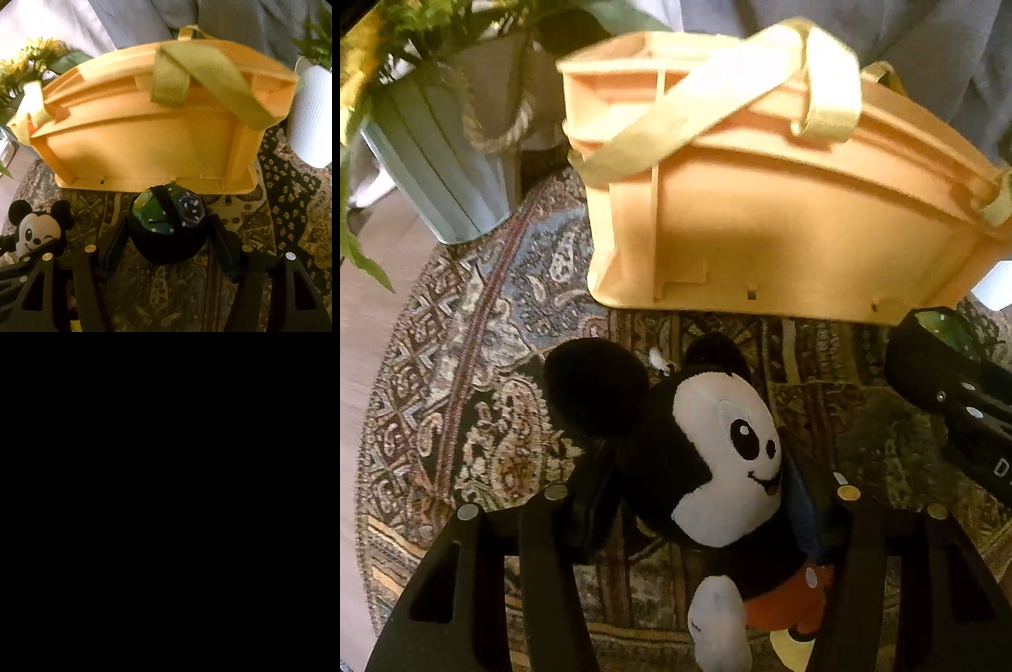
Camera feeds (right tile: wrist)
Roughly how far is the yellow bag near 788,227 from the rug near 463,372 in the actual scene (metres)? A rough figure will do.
About 0.21 metres
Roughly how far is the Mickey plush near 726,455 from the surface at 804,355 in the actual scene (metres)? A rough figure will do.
About 0.13 metres
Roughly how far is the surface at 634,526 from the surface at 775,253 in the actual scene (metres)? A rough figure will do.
About 0.16 metres
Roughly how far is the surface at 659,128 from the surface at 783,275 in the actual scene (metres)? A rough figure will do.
About 0.12 metres
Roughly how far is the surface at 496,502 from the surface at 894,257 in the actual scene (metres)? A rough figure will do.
About 0.27 metres
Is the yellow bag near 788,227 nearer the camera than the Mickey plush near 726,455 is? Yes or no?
No
